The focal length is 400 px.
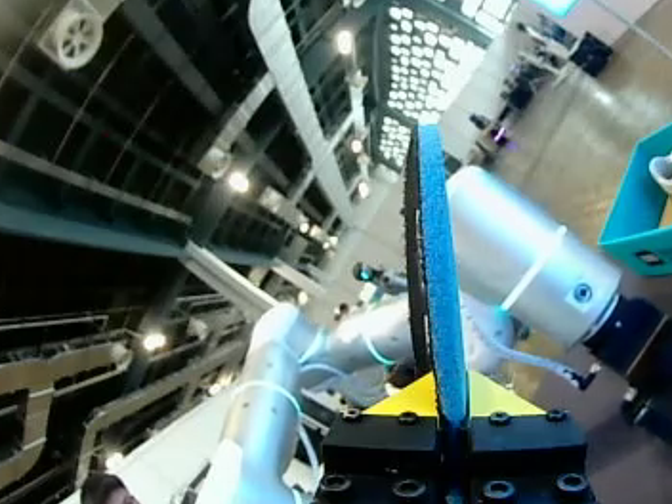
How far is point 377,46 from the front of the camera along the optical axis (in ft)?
23.666

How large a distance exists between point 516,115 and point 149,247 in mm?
6669

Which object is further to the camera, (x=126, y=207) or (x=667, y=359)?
(x=126, y=207)

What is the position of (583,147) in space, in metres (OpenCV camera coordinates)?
(2.654, -1.149, 3.682)

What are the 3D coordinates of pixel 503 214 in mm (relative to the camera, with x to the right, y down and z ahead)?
(145, -32, 329)

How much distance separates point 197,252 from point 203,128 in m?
2.125

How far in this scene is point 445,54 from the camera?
670.4 cm

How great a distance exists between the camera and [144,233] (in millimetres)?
6027

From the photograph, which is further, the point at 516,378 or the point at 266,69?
the point at 266,69

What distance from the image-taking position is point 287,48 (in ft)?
19.708

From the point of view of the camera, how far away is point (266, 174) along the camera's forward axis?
304.58 inches

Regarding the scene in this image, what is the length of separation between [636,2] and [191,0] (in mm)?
5972

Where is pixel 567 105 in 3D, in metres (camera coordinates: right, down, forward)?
(3.323, -2.186, 4.921)

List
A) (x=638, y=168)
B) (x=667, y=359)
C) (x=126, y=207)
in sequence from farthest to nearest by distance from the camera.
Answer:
(x=126, y=207), (x=638, y=168), (x=667, y=359)

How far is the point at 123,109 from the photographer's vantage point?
4.598m

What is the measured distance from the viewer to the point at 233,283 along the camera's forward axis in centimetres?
697.2

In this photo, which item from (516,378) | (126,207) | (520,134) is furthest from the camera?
(520,134)

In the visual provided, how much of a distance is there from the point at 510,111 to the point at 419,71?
1964mm

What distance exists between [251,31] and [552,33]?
15.799 feet

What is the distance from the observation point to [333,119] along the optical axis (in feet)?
25.465

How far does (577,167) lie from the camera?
3593 mm

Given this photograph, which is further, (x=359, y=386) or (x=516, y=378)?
(x=359, y=386)

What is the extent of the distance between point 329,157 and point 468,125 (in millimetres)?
2746
